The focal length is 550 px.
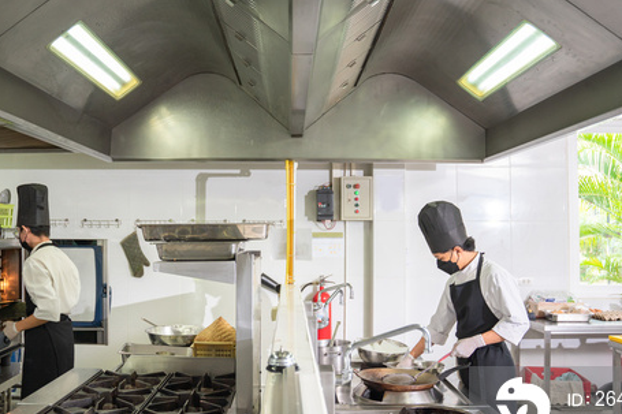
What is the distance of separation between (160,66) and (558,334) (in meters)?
3.39

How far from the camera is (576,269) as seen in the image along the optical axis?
5019 mm

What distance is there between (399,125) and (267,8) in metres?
2.27

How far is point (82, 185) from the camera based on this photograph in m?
4.28

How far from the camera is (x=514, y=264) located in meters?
4.64

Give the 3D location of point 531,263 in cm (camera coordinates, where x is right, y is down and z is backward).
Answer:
(177, 45, -465)

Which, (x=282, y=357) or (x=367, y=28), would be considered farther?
(x=367, y=28)

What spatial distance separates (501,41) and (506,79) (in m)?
0.43

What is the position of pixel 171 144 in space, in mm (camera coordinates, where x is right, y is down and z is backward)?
(-966, -435, -3693)

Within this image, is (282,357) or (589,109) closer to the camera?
(282,357)

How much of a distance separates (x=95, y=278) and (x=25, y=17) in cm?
274

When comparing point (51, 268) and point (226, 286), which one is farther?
point (226, 286)

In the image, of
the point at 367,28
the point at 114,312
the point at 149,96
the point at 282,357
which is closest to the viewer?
the point at 282,357

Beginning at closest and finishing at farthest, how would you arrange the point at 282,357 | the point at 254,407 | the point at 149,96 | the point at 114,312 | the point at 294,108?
the point at 282,357 < the point at 254,407 < the point at 294,108 < the point at 149,96 < the point at 114,312

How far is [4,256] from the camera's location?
3.51 metres

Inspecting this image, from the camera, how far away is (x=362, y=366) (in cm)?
292

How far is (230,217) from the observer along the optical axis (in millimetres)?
4361

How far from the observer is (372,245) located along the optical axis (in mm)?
4430

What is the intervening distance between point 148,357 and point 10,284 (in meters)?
1.59

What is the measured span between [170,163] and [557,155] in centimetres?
317

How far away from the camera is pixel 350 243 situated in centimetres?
447

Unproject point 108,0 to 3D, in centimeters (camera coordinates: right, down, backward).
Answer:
(-77, -79, -201)

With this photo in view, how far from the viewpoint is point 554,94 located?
283cm
